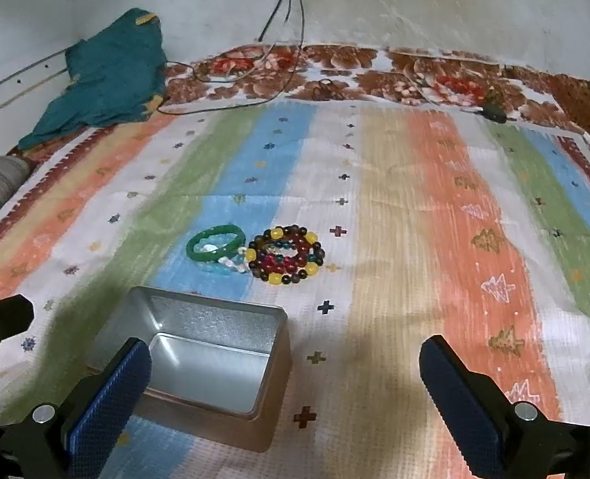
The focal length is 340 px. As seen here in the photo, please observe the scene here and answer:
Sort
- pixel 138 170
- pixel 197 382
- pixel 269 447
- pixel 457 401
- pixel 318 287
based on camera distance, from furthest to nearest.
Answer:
pixel 138 170
pixel 318 287
pixel 197 382
pixel 269 447
pixel 457 401

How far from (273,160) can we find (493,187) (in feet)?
1.178

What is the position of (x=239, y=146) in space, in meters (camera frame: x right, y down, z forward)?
(-0.101, -0.171, 0.603)

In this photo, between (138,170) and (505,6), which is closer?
(138,170)

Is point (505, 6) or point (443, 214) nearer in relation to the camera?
point (443, 214)

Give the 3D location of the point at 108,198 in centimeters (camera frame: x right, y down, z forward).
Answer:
(-31.1, -7.0, 50.4)

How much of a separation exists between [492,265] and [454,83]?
25.63 inches

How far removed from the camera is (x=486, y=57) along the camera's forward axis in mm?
832

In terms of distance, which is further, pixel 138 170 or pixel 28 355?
pixel 138 170

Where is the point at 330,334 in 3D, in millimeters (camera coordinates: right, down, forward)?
(32, 85, 297)

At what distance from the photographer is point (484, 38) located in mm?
795

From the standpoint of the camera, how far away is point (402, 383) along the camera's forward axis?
252 millimetres

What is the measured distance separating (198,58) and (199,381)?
1.095 metres

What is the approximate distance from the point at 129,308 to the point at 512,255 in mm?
417

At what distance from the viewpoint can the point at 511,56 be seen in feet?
2.627

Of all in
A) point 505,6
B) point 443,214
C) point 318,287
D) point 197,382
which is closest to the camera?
point 197,382

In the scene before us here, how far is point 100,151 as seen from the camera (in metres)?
0.667

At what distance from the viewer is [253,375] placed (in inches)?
10.57

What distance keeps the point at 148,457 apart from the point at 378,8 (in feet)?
3.695

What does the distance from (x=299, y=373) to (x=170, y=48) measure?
3.900 feet

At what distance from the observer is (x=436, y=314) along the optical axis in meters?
0.304

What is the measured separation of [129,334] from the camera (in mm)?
263

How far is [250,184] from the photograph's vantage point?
0.499 metres
